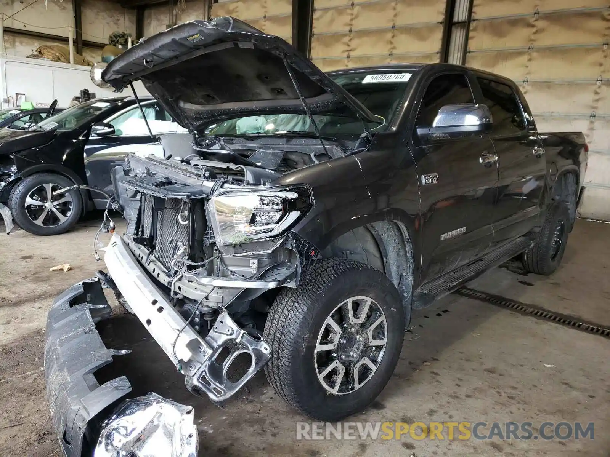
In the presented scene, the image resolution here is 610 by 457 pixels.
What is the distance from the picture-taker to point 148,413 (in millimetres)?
1656

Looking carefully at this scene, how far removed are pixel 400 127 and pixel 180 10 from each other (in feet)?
45.2

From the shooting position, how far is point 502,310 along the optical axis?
3689 millimetres

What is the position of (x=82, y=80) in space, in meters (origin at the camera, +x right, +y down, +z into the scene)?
(-5.22, -3.49, 10.56)

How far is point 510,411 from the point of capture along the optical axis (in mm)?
2367

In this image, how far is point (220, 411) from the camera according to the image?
229cm

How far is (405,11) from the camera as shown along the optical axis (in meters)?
9.05

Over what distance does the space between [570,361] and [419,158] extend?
1.72 meters

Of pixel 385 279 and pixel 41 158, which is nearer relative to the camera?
pixel 385 279

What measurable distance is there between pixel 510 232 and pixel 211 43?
260 centimetres

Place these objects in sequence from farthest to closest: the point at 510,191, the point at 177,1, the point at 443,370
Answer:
the point at 177,1, the point at 510,191, the point at 443,370

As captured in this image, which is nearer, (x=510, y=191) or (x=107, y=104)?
(x=510, y=191)

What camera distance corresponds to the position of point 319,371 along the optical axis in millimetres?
2074

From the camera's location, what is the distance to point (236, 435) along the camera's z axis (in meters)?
2.11

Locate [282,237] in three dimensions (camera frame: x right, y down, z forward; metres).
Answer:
(-0.09, 0.03, 1.80)

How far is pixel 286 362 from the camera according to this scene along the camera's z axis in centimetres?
192

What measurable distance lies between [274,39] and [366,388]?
167cm

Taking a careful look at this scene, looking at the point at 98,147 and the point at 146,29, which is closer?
the point at 98,147

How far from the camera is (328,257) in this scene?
2246mm

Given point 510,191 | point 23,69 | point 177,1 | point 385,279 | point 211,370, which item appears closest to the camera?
point 211,370

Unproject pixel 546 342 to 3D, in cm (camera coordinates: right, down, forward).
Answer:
(169, 80, 315)

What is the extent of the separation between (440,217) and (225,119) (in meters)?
1.56

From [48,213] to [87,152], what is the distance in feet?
2.77
